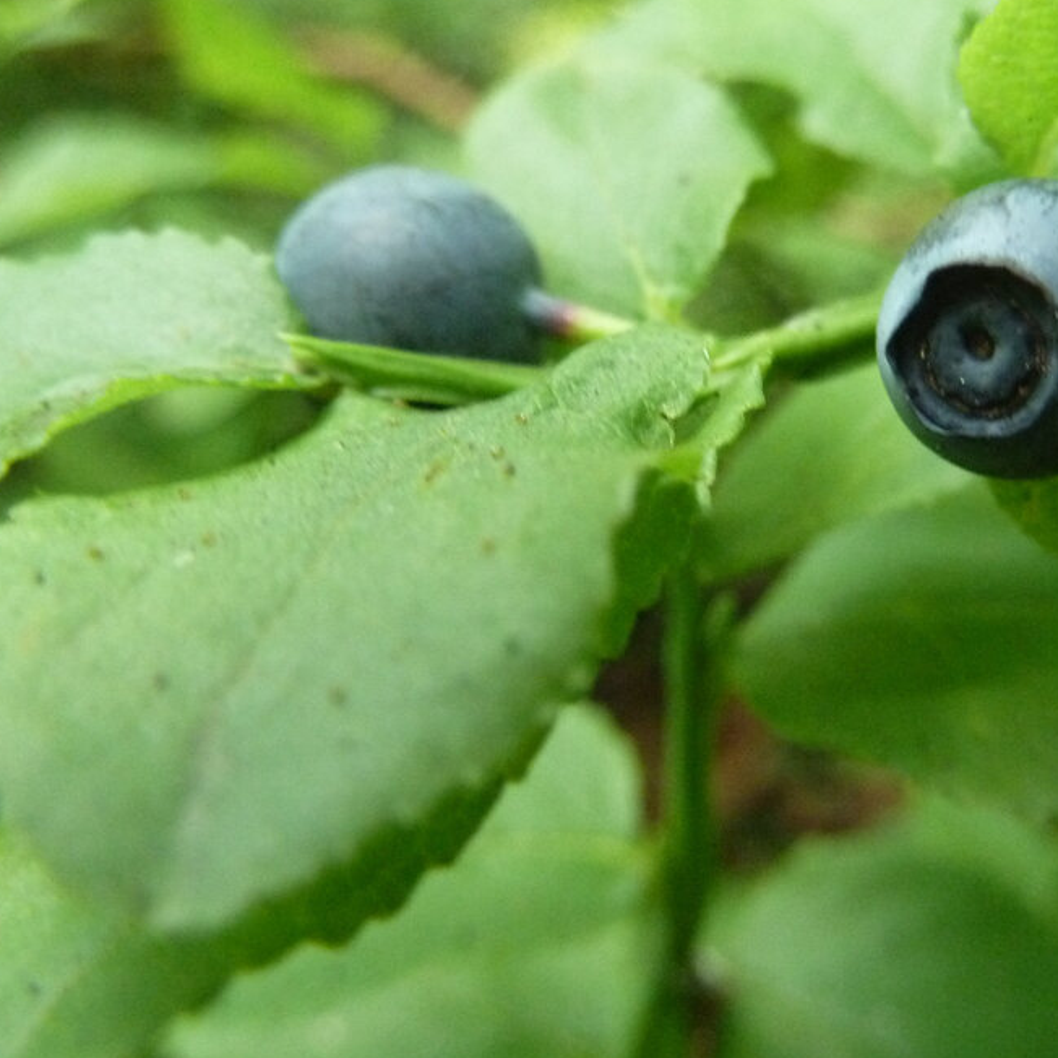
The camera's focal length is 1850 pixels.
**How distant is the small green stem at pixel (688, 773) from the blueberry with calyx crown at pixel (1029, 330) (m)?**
0.025 metres.

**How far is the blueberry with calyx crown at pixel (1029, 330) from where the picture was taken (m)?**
0.042 metres.

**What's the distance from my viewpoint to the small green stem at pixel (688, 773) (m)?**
0.062 metres.

